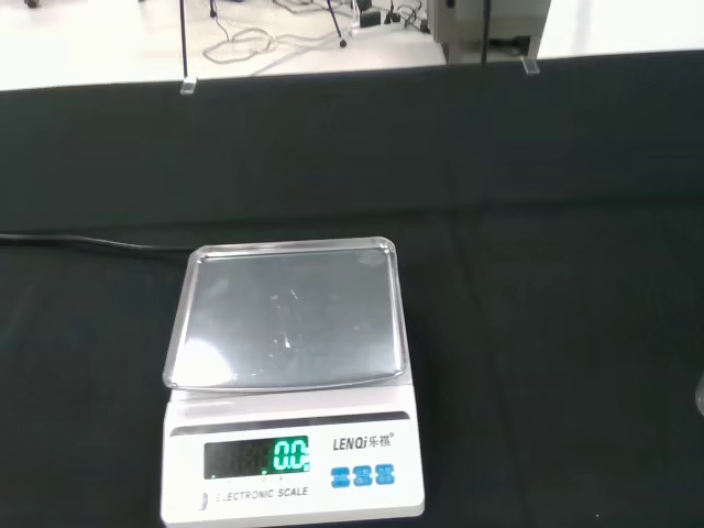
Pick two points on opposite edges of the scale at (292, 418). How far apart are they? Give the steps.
Actual span ≈ 18.2 cm
Edge pixels: (172, 389), (411, 377)
Span in the image = sqrt((411 - 172)^2 + (389 - 377)^2) = 239 px
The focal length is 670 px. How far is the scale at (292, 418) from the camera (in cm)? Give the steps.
Distance = focal length * actual span / span in the image = 670 * 18.2 / 239 = 51.0 cm
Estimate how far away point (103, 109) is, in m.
0.928
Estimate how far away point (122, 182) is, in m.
0.805
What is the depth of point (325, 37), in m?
2.845
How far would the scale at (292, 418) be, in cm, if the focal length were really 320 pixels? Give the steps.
Distance = focal length * actual span / span in the image = 320 * 18.2 / 239 = 24.4 cm
